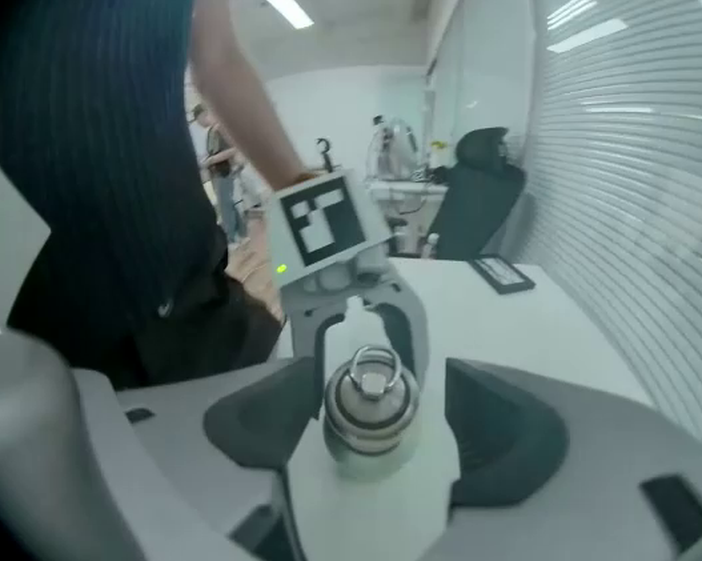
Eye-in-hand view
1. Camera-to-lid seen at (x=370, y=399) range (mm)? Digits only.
115
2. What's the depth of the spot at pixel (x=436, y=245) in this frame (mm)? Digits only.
948
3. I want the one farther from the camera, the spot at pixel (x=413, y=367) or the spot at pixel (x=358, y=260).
spot at pixel (x=413, y=367)
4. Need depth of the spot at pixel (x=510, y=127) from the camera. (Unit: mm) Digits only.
517
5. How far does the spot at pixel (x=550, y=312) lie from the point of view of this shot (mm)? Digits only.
289
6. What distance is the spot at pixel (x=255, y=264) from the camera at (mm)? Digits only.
2203
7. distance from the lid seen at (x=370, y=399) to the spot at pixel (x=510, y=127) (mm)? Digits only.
1011
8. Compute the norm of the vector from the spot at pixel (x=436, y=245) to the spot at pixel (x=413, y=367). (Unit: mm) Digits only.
900
